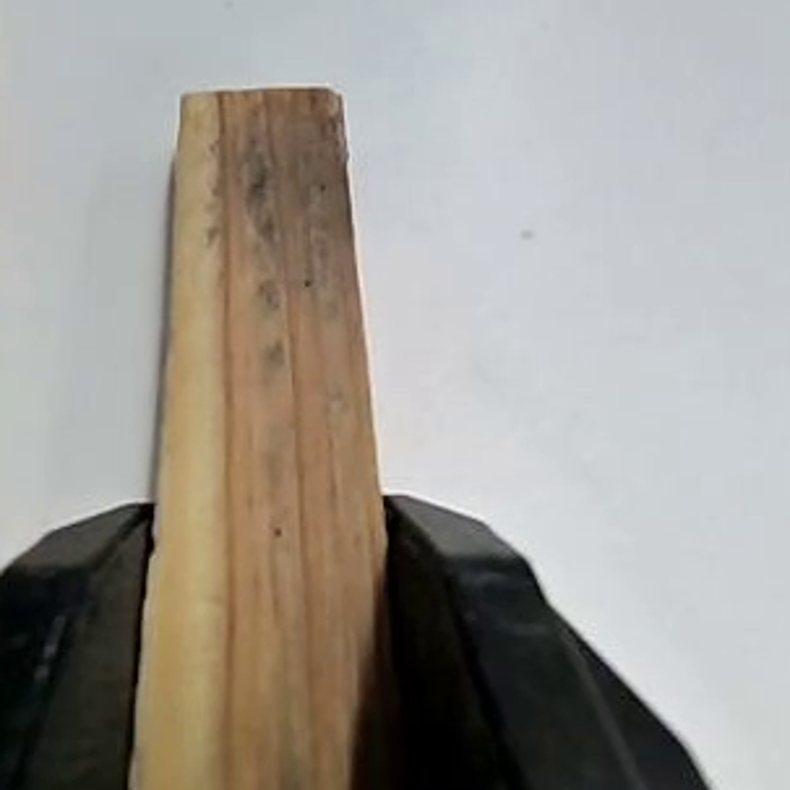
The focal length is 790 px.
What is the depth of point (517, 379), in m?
0.116
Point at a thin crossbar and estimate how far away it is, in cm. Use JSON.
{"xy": [259, 321], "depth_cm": 10.5}
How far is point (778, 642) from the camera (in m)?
0.098
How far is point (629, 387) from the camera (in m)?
0.114
